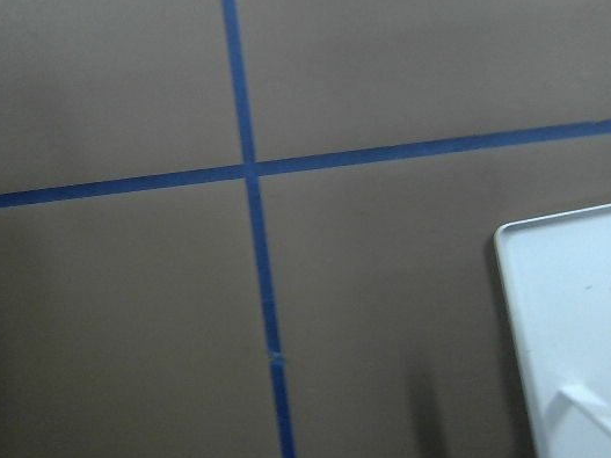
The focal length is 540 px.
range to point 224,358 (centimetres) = 38.6
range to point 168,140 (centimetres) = 38.1
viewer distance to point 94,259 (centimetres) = 38.8
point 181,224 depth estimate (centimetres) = 38.3
